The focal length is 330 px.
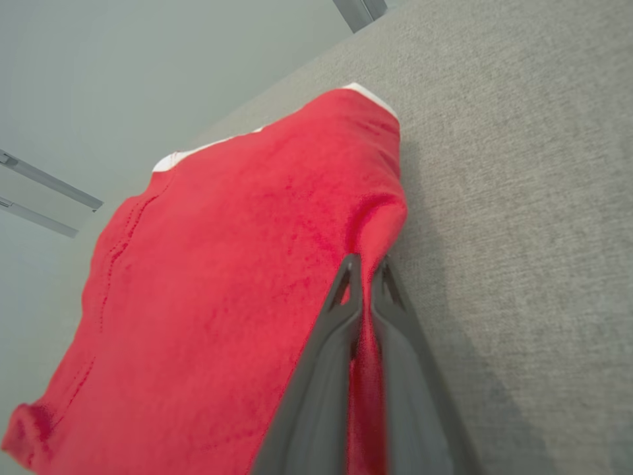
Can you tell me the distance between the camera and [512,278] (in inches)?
4.02

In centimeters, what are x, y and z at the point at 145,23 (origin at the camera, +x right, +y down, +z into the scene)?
(-30.1, -37.7, 59.5)

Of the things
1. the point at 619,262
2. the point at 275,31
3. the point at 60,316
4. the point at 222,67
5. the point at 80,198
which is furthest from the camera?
the point at 80,198

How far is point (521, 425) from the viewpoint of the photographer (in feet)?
0.279

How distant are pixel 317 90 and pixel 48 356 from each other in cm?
37.4

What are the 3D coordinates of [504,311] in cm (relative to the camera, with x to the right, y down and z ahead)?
(6.1, 2.4, 10.0)

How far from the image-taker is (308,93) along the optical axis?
26.1cm

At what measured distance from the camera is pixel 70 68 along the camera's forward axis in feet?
2.290

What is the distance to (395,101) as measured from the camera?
0.183 metres

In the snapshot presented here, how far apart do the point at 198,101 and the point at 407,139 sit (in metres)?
0.685

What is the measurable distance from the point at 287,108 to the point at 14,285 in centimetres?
99.9

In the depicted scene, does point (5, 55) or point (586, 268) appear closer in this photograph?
point (586, 268)

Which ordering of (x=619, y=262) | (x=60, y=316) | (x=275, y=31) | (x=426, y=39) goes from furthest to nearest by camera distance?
(x=275, y=31) > (x=60, y=316) > (x=426, y=39) > (x=619, y=262)

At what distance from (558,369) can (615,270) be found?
3.3 cm

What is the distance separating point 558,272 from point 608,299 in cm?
1.5

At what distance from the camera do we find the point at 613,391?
7.5 cm

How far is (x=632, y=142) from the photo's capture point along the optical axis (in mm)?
95

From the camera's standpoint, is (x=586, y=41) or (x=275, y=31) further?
(x=275, y=31)

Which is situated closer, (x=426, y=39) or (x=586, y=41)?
(x=586, y=41)

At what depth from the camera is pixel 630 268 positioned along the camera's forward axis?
8.3 centimetres

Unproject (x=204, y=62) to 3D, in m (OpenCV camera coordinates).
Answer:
(-0.214, -0.337, 0.648)

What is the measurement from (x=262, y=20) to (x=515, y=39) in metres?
0.531

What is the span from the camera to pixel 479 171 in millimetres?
127
